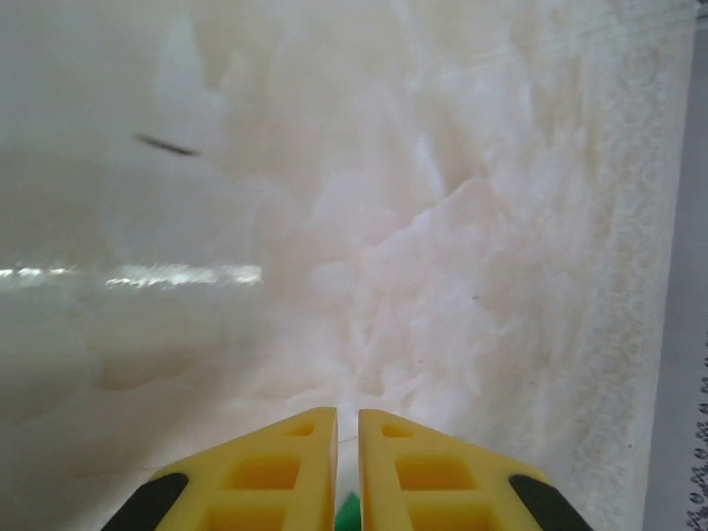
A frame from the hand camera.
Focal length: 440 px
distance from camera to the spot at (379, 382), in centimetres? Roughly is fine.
That's 14 centimetres.
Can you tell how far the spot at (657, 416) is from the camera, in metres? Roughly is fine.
0.57 metres, roughly.
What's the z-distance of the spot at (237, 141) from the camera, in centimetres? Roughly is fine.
Maybe 10 centimetres.
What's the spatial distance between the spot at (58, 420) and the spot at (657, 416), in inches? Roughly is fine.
Roughly 27 inches.
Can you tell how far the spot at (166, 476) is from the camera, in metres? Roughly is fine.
I'd estimate 0.06 metres.
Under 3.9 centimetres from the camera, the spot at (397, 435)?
No
